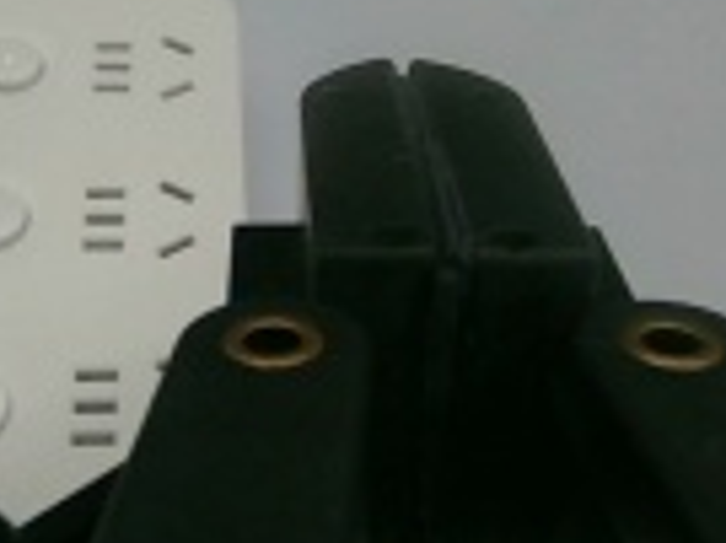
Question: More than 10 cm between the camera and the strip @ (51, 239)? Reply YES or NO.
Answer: YES

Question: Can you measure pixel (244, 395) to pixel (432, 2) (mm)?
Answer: 269 mm

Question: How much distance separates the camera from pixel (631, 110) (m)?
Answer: 0.311 m

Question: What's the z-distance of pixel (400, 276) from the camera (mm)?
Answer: 83 mm

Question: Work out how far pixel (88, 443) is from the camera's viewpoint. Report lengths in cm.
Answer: 20.6 cm

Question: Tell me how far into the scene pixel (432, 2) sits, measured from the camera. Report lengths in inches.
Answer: 12.8 in

